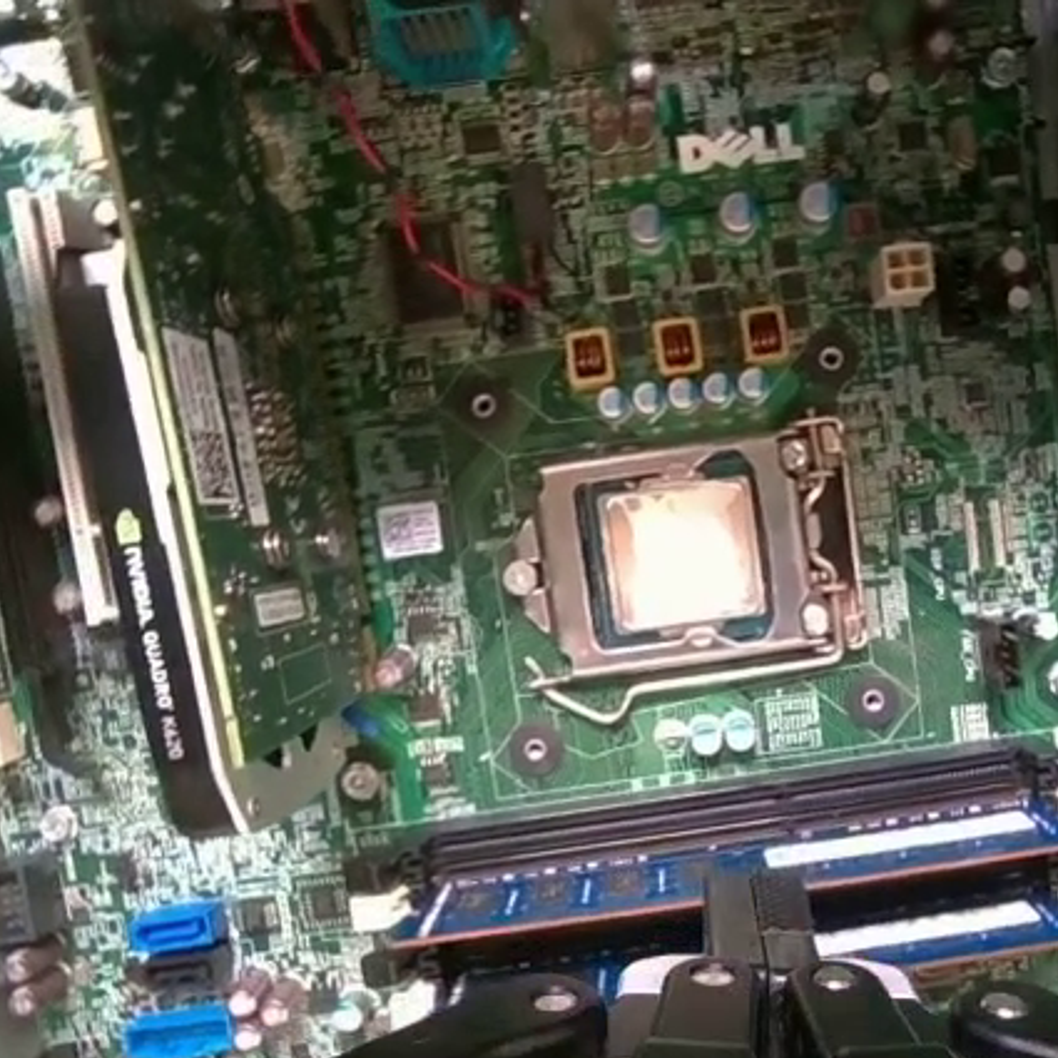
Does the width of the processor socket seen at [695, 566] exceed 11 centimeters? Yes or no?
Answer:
No.
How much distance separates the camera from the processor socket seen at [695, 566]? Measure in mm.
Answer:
Close to 210 millimeters.
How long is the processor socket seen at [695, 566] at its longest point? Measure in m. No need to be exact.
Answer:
around 0.07 meters
